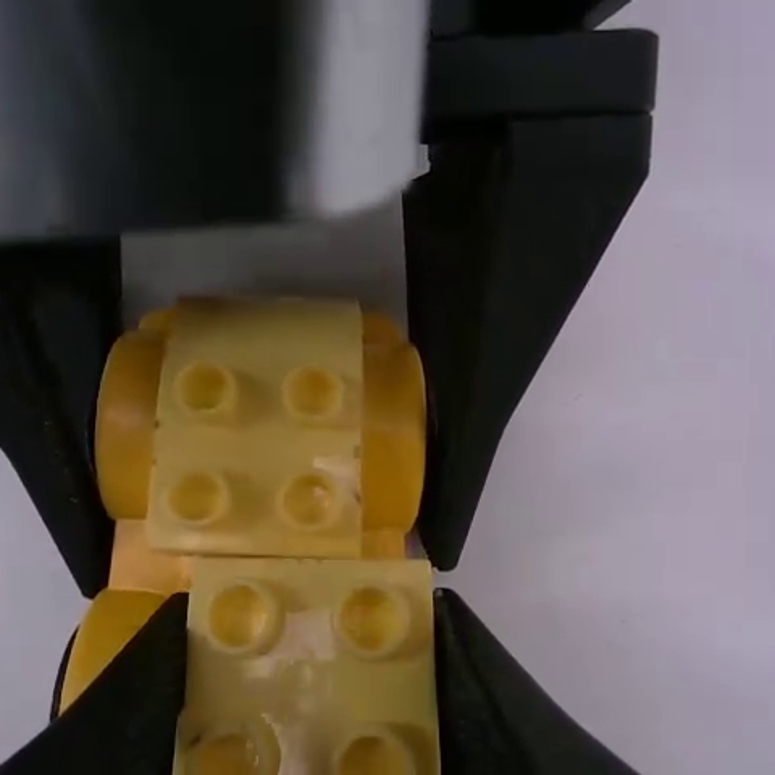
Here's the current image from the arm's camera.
Gripper aimed at the yellow block at (262, 388), within 50 mm? (yes/no)
yes
How far to go forward till I'm level with the yellow block at (262, 388)? A rough figure will do. Reply in plain English.
15 mm ahead.
